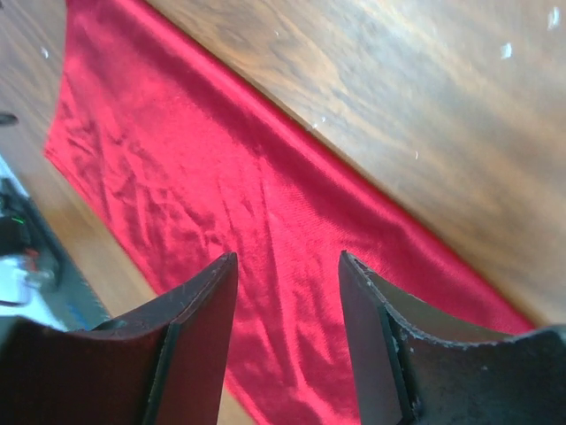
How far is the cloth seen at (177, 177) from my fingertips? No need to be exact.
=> 196 millimetres
